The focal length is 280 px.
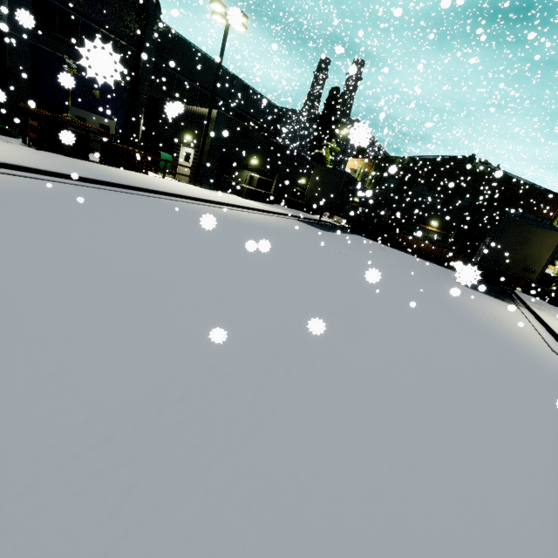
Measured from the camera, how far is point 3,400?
2.10 m

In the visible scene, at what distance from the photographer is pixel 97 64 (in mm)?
1395

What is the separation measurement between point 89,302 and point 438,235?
33.0 metres

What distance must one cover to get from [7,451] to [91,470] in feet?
1.76

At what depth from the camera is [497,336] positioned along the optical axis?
319 inches

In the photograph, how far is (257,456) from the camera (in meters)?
2.32

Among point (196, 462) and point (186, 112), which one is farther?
point (186, 112)

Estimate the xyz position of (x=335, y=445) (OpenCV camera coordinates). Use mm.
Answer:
(535, 1587, 2652)

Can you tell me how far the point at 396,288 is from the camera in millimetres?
9945

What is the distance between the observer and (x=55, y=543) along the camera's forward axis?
4.89ft

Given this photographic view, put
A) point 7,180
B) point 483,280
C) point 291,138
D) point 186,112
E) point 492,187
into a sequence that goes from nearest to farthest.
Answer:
1. point 7,180
2. point 186,112
3. point 492,187
4. point 483,280
5. point 291,138

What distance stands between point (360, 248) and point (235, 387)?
52.4 feet

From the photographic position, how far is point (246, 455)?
7.52 ft

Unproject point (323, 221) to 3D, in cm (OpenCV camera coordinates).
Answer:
(424, -548, 2638)

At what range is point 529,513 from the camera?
8.56 ft

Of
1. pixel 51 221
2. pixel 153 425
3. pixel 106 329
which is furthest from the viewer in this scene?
pixel 51 221

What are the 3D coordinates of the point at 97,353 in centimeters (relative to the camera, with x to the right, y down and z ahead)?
(-185, 76, 283)

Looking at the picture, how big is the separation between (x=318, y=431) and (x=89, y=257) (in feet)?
14.9

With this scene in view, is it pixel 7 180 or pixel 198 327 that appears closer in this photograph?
pixel 198 327

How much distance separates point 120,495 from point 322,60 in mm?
72581

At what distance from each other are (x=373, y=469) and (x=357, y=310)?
4.15 meters

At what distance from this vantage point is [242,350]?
11.9 feet

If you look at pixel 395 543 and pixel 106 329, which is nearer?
pixel 395 543
